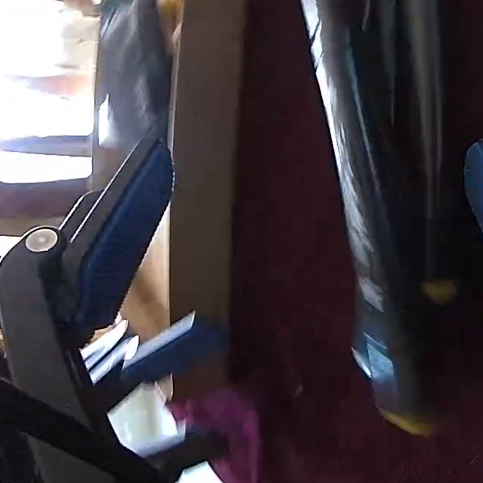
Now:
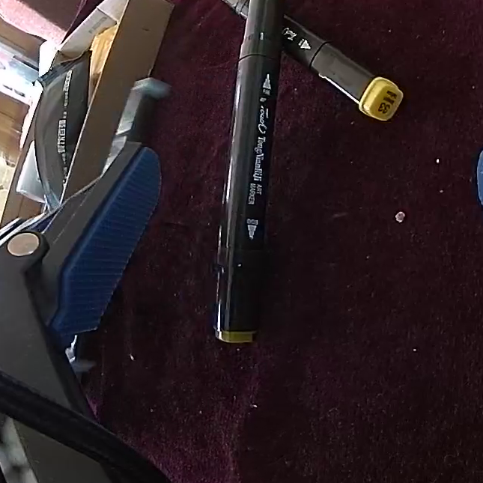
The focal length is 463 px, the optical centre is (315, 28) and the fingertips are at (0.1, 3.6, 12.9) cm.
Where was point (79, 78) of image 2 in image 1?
[145, 18]
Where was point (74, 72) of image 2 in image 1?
[138, 9]
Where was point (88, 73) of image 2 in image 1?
[157, 6]
